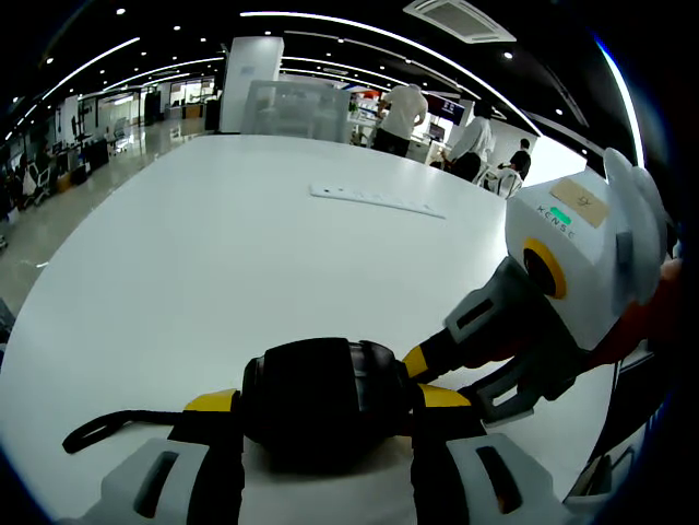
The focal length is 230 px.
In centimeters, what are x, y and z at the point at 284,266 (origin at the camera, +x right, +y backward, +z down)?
(-5.6, -24.4, -1.1)

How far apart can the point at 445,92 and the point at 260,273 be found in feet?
24.419

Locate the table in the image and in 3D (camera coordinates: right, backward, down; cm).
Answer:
(251, 252), at (-9.6, -25.0, -2.8)

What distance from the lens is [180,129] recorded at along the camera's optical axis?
364.2 cm

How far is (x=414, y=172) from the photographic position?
746 millimetres

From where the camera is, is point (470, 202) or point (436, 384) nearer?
point (436, 384)

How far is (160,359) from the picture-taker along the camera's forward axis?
136mm

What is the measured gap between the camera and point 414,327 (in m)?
0.220

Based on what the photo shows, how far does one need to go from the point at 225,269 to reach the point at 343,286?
0.125 m

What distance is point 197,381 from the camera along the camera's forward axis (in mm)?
136

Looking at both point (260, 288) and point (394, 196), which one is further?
point (394, 196)

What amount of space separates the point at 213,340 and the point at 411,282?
0.221 m

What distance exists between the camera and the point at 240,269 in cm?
22.7

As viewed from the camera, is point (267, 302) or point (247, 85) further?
point (247, 85)

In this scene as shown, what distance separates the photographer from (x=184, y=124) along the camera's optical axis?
3718 millimetres

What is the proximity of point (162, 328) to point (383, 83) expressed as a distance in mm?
6956

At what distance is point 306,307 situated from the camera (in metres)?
0.211

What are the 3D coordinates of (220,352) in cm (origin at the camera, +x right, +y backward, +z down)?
(-9.1, -15.8, 5.9)
